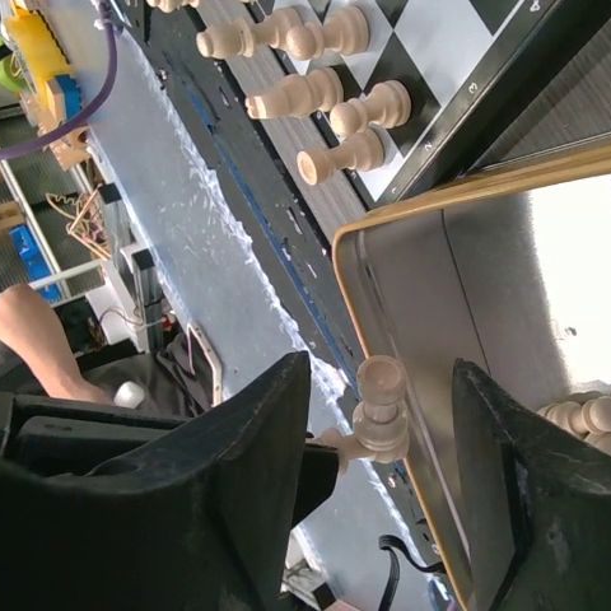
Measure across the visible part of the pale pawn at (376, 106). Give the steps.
Real size ≈ 2.9 cm
Endpoints: (330, 116), (410, 100)
Apparent size = √((410 - 330)² + (116 - 100)²) = 82 px
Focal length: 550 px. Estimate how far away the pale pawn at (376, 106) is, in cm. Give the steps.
Distance from the camera = focal length × real size / apparent size = 550 × 2.9 / 82 = 19.5 cm
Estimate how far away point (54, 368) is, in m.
0.93
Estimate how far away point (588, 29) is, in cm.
14.3
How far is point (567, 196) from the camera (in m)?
0.17
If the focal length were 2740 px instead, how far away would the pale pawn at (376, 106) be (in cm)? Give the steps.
Distance from the camera = focal length × real size / apparent size = 2740 × 2.9 / 82 = 96.9 cm
